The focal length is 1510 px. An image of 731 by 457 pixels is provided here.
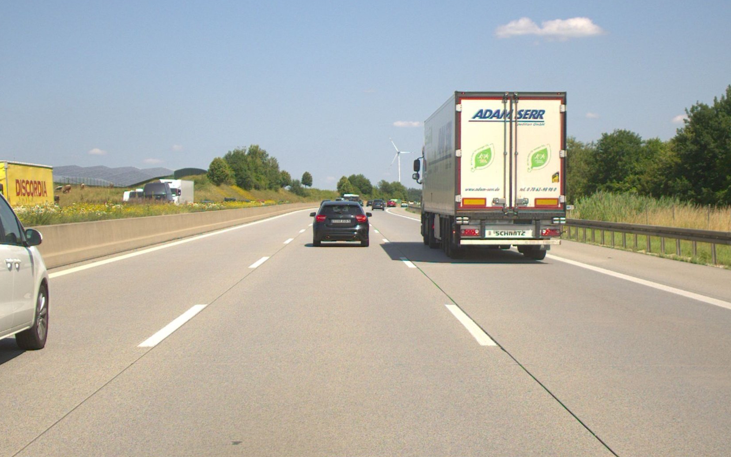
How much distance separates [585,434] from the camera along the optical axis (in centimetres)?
971

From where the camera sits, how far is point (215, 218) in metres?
66.2

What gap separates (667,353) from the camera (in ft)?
48.6

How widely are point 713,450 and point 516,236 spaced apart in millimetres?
28205

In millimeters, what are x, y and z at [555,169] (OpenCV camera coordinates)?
(4309, -1333, 34256)

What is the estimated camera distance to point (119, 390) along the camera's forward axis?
38.2ft

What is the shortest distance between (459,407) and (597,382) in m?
1.97

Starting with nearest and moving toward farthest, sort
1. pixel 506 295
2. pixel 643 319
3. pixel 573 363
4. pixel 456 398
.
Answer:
pixel 456 398
pixel 573 363
pixel 643 319
pixel 506 295

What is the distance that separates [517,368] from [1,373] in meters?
4.46

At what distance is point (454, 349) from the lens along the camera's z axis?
49.0 feet

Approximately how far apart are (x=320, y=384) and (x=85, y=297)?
34.7ft

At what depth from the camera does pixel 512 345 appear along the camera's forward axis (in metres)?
15.4

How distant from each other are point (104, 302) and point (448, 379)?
31.5 ft

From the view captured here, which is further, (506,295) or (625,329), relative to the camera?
(506,295)

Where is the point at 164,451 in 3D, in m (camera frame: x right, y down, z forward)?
(-1.20, 1.32, 9.05)

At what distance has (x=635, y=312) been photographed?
2004cm

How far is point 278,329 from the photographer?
1710 centimetres

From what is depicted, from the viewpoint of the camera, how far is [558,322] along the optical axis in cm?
1816

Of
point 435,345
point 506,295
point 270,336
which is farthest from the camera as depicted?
point 506,295

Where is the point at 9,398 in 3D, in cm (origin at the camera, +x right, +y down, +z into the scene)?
(-264, 125, 1121)

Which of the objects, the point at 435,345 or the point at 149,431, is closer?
the point at 149,431

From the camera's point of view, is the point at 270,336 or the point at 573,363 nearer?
the point at 573,363

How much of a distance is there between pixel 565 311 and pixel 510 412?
946 cm
